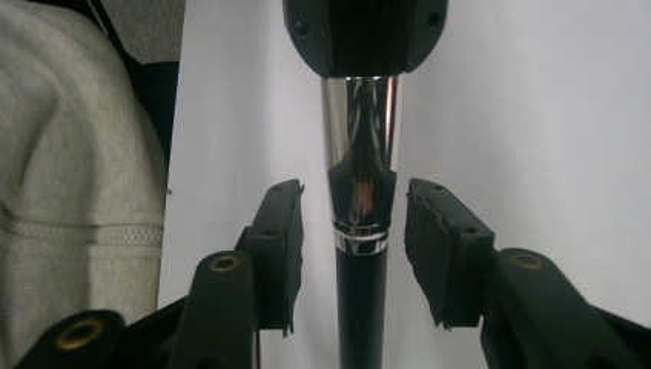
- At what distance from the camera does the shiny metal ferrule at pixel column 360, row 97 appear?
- 3.0 in
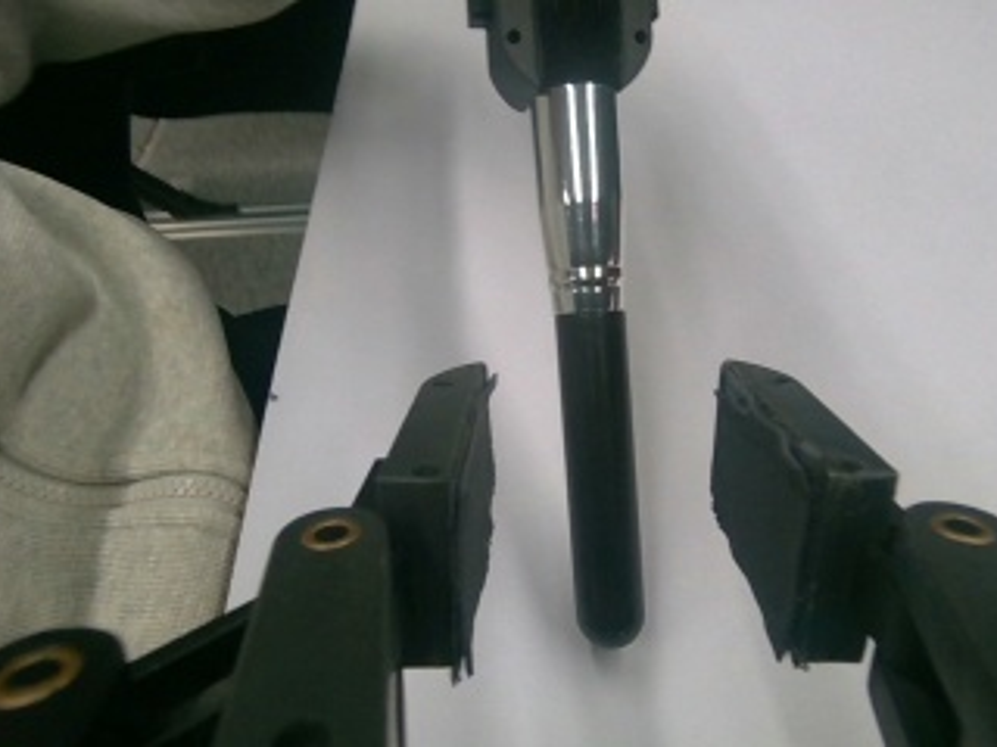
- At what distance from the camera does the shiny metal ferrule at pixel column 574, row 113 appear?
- 5.9 in
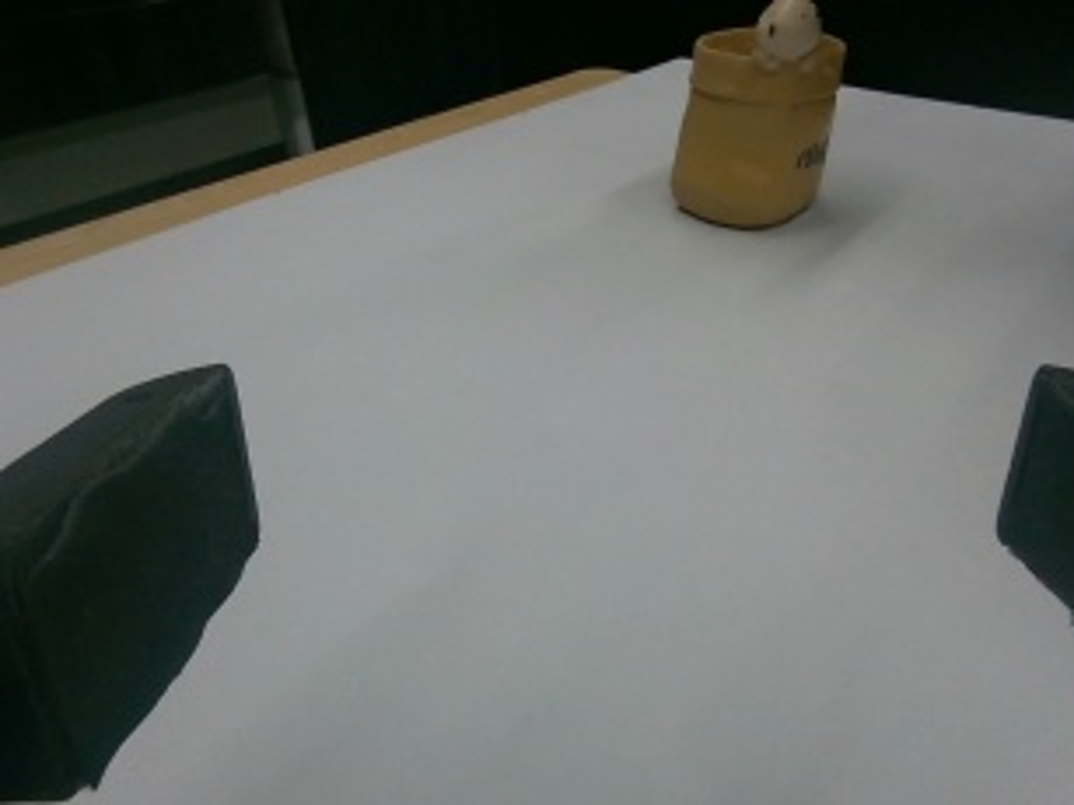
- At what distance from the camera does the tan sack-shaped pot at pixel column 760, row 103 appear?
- 13.5 in
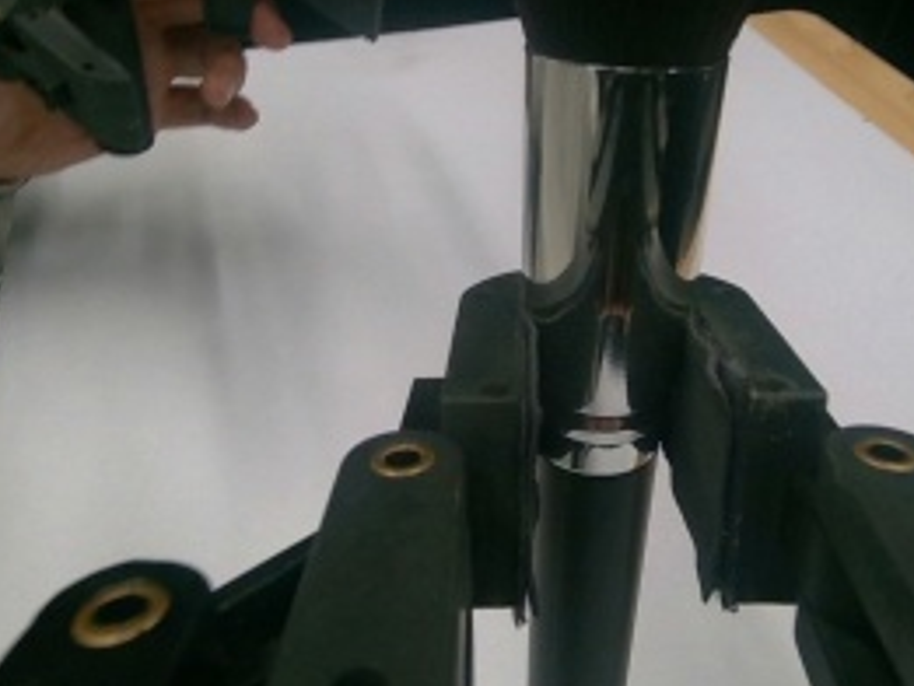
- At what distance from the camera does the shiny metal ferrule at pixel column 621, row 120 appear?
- 2.9 in
